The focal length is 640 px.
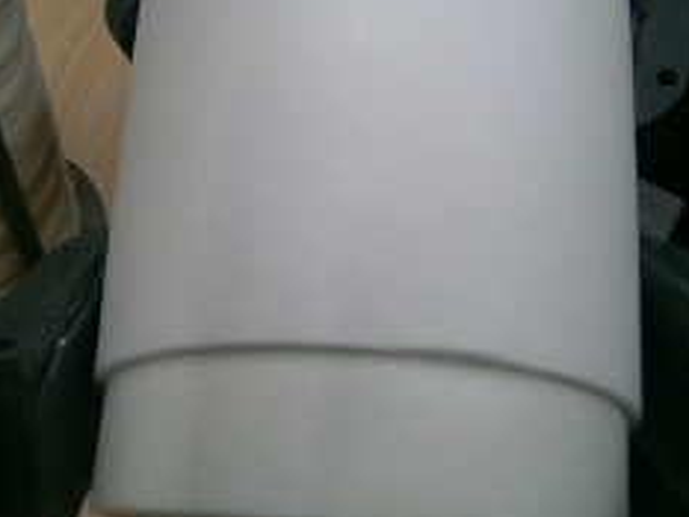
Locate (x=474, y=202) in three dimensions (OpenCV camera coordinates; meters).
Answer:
(0.012, -0.005, 0.062)

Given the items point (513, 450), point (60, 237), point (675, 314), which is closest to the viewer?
point (513, 450)

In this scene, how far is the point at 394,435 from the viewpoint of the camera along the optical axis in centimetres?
5.8

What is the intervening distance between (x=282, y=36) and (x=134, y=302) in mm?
32

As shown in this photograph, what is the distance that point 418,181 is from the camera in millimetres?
62

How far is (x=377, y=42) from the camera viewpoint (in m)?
0.063

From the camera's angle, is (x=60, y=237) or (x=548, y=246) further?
(x=60, y=237)

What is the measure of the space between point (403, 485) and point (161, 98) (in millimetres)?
48

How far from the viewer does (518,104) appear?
0.213 feet

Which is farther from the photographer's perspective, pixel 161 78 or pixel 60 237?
pixel 60 237

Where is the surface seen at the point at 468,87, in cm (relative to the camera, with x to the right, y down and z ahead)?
(1.2, -1.7, 6.3)

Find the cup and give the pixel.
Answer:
(374, 172)

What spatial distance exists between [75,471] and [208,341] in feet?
0.098

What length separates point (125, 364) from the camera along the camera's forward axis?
0.222 ft

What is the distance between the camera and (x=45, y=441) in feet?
0.222

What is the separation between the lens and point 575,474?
64 mm

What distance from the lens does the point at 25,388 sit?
0.064 meters

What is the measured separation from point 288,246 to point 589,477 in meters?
0.037
